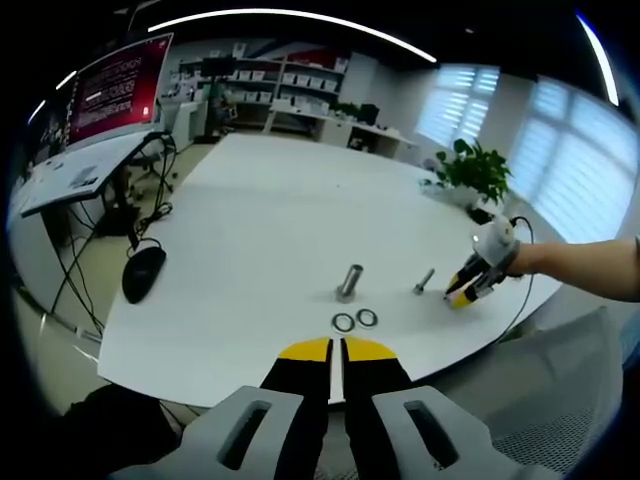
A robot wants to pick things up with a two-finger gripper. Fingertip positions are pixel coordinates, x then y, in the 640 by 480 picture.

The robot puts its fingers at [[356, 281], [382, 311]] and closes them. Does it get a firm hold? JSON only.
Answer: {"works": false, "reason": "finger_hits_object"}

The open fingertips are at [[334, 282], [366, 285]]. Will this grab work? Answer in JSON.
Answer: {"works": true}

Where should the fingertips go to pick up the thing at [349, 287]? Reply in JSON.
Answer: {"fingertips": [[330, 277], [369, 284]]}

